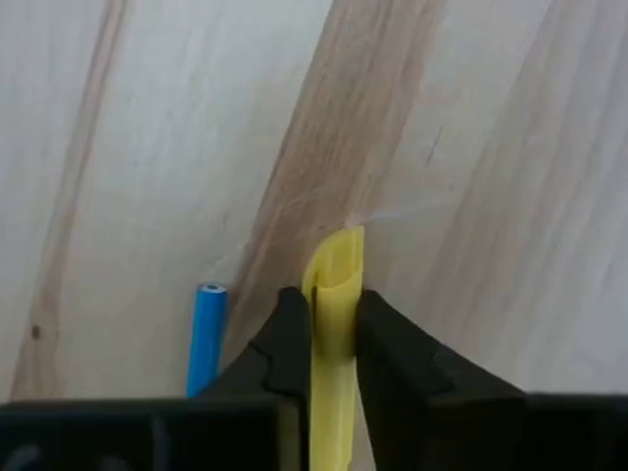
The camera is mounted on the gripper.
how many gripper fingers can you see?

there are two gripper fingers.

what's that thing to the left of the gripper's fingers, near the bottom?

it's a blue stick-like object with a pale end, maybe a pencil or a straw.

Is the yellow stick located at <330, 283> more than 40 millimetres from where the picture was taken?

yes

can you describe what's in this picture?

a dark gripper is around a long yellow object with a curved tip, with a blue stick-like object lying nearby on a pale wooden surface with brown grain.

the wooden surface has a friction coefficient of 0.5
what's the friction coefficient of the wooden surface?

it's 0.5

